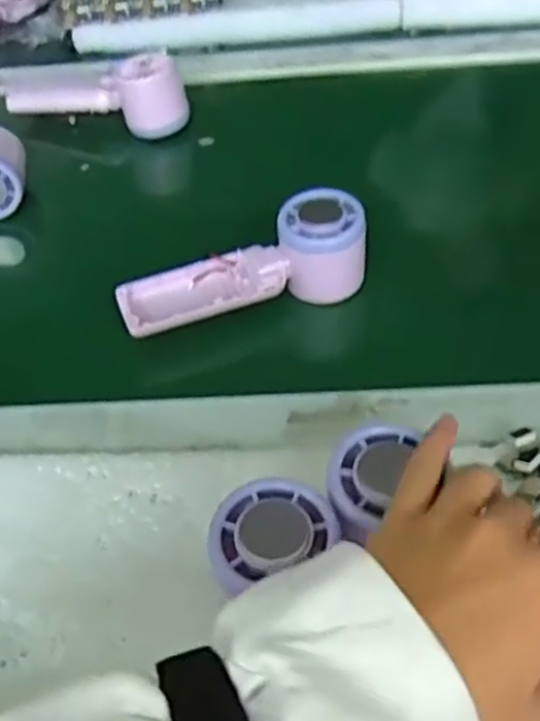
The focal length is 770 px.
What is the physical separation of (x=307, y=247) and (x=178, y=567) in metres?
0.220

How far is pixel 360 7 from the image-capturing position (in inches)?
29.64

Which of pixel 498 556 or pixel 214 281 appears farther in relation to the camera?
pixel 214 281

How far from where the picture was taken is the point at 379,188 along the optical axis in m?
0.882

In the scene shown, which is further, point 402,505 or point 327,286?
point 327,286

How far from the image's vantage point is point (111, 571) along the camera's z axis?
1.229ft

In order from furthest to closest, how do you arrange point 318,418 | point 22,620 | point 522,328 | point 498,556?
point 522,328, point 318,418, point 22,620, point 498,556

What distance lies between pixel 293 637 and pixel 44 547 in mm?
195

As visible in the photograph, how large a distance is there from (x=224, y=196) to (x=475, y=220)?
0.945 feet

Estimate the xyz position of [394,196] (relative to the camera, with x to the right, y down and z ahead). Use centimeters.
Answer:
(14.2, -18.8, 88.5)

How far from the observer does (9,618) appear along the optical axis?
35.9 centimetres

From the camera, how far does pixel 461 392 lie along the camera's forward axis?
0.454m

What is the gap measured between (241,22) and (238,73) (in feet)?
0.202

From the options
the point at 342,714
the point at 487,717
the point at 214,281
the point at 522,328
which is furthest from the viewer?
the point at 522,328

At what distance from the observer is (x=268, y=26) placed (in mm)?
761

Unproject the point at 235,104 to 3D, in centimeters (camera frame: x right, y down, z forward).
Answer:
(-3.7, -27.5, 81.9)

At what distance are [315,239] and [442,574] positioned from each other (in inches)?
10.60

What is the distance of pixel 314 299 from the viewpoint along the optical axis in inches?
20.37

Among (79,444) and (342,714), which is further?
(79,444)

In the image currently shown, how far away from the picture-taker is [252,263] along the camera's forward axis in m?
0.511

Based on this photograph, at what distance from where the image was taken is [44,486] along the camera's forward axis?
406mm

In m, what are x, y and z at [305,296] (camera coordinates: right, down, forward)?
(0.024, -0.043, 0.517)

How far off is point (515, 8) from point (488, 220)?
226 mm
